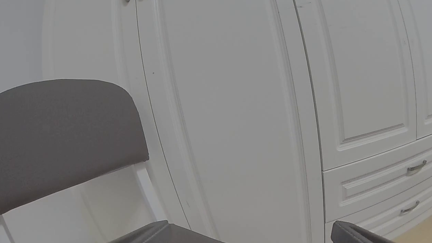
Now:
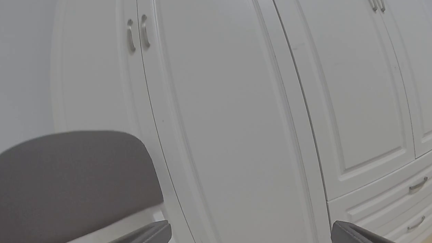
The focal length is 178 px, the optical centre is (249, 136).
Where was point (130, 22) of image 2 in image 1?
out of view
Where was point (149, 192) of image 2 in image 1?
[134, 147]
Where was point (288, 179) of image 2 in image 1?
[284, 143]
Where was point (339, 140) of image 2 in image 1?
[340, 107]
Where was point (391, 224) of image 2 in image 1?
[385, 204]
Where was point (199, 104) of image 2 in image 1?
[193, 57]
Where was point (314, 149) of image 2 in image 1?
[313, 114]
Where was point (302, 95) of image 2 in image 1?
[304, 54]
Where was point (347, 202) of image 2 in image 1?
[342, 174]
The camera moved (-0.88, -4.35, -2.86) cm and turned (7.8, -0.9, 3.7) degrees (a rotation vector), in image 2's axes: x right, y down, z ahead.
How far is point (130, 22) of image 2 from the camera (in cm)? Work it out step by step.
In image 1: out of view, so can't triangulate
Depth by eye ~ 40.9 cm
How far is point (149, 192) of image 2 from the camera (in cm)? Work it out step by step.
In image 1: (134, 147)
Lens distortion: too large to triangulate
Depth by eye ~ 37.1 cm
